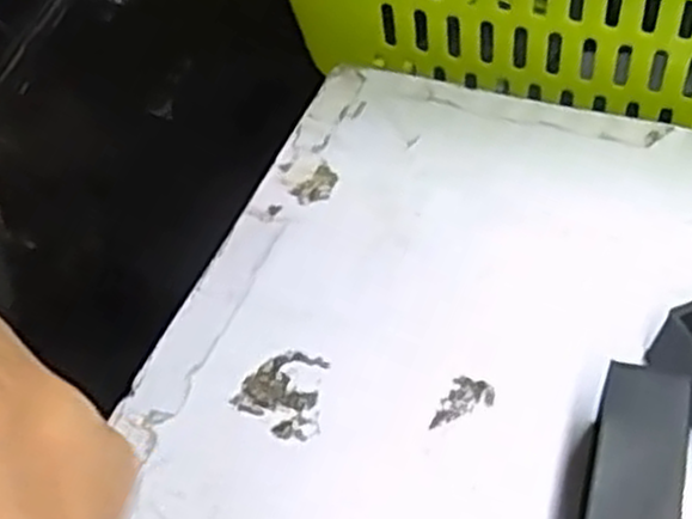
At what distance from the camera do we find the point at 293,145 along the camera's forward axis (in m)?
0.26

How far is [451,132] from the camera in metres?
0.26

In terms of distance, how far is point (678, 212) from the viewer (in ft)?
0.76

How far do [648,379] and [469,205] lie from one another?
0.252 ft

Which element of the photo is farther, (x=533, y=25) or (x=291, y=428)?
(x=533, y=25)

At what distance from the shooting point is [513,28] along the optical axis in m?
0.26

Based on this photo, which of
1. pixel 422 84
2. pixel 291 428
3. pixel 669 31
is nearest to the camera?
pixel 291 428

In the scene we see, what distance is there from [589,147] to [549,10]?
4.0cm

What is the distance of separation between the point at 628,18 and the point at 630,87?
2.9 cm

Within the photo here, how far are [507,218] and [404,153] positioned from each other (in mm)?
37

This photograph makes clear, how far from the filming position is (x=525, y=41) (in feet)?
0.86

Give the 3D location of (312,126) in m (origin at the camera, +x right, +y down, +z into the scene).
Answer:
(-0.009, -0.037, 0.260)

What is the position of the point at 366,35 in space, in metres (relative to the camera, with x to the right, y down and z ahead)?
(0.006, -0.070, 0.285)

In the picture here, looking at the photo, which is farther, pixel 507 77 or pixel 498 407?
pixel 507 77

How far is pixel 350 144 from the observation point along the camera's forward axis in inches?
10.02

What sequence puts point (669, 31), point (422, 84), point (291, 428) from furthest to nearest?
point (422, 84)
point (669, 31)
point (291, 428)

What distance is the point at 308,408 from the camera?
0.659ft

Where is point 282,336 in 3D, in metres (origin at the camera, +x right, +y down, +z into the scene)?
(-0.013, 0.017, 0.212)

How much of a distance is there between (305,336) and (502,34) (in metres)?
0.11

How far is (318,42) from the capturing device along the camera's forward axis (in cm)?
30.7

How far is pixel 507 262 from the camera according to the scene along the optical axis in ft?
0.73
